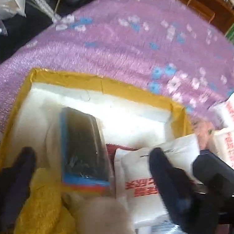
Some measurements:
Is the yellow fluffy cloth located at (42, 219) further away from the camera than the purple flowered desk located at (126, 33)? Nope
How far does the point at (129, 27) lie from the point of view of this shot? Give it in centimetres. Seen from the camera, the point at (129, 27) lies at a depth of 35 cm.
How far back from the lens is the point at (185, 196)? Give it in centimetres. Seen from the camera, the point at (185, 196) lies at a depth of 7 cm.
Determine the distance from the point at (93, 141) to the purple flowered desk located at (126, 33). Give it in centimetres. The point at (93, 141) and the purple flowered desk located at (126, 33) sit about 25 cm from each other.
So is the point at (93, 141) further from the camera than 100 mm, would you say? Yep
